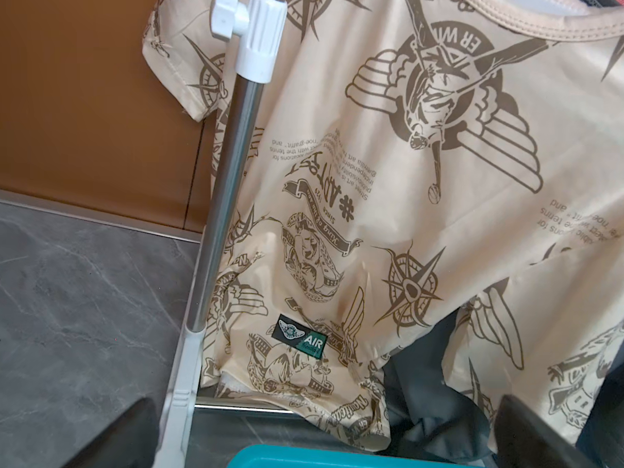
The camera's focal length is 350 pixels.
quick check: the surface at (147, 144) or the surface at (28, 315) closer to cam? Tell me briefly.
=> The surface at (28, 315), by the look of it.
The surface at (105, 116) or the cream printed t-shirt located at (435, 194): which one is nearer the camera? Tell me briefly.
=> The cream printed t-shirt located at (435, 194), I think.
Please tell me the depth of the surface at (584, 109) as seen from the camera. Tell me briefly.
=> About 203 mm from the camera.
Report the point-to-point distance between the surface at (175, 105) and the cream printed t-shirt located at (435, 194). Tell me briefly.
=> About 389 mm apart.
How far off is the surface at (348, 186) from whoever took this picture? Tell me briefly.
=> Roughly 323 mm.
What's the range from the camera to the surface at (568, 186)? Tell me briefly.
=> Roughly 221 mm.
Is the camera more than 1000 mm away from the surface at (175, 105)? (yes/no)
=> No
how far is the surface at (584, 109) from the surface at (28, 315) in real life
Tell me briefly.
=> Best guess: 585 mm.
